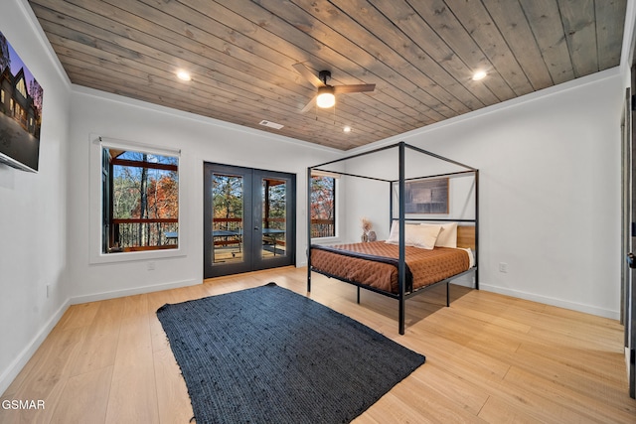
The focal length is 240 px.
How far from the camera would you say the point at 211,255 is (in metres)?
4.03

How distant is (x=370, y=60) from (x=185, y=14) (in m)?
1.56

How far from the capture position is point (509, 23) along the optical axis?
6.21 feet

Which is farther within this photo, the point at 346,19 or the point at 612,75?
the point at 612,75

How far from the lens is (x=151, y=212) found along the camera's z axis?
11.7 feet

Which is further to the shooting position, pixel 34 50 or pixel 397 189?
pixel 397 189

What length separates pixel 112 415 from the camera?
133cm

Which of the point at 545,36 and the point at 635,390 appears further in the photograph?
the point at 545,36

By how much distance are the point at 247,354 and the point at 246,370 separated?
7.7 inches

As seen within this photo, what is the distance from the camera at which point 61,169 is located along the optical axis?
2602 mm

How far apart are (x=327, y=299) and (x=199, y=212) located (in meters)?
2.34

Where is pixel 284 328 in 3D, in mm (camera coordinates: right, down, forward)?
(-317, 1106, 2328)

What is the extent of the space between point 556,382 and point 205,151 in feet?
14.7

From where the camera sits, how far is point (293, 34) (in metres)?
1.98

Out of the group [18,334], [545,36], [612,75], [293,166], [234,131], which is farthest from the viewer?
[293,166]

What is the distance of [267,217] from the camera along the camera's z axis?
4.64m

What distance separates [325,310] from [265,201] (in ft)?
8.21

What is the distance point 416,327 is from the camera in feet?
7.78

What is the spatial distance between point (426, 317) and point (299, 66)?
276 cm

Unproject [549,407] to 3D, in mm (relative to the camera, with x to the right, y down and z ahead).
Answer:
(1320, 1119, 1398)

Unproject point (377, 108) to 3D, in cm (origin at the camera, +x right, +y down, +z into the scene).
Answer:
(82, -143, 339)

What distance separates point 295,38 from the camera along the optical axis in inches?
79.8

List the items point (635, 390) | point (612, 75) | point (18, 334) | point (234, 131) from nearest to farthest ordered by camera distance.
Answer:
point (635, 390)
point (18, 334)
point (612, 75)
point (234, 131)
